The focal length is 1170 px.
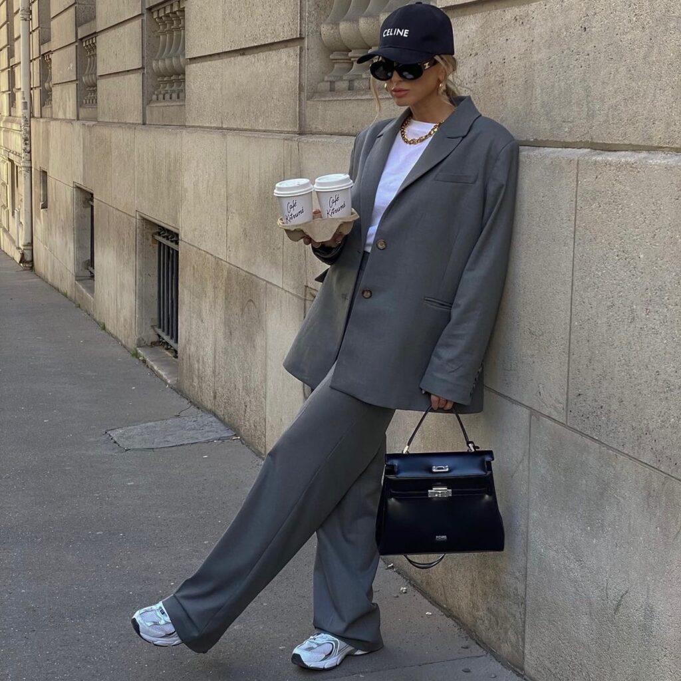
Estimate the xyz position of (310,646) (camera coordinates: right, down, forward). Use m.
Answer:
(-0.09, 0.95, 3.65)

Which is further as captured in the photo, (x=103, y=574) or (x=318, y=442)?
(x=103, y=574)

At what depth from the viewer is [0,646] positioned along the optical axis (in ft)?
12.7

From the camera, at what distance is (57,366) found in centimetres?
902

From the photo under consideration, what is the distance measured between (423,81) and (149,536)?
8.19ft

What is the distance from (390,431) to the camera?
177 inches

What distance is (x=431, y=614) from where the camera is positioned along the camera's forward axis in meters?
4.07

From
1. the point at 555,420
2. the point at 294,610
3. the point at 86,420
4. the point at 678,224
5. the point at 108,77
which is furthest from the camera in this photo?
the point at 108,77

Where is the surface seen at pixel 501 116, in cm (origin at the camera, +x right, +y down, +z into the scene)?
(49, -68, 357)

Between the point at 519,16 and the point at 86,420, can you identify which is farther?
the point at 86,420

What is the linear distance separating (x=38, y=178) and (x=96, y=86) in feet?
16.0

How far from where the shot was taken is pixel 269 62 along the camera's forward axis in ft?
19.3

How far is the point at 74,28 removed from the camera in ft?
42.0

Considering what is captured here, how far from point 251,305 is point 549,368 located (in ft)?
10.3

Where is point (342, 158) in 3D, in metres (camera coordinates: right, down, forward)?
(0.01, -0.75, 4.81)

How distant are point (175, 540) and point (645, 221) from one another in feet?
9.11

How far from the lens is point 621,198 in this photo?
2.91 m

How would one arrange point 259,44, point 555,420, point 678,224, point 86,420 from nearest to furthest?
point 678,224 < point 555,420 < point 259,44 < point 86,420

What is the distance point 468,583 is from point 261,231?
265cm

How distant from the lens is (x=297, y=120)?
18.0 ft

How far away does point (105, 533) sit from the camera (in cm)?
503

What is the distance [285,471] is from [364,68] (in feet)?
7.53

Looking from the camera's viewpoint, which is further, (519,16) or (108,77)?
(108,77)
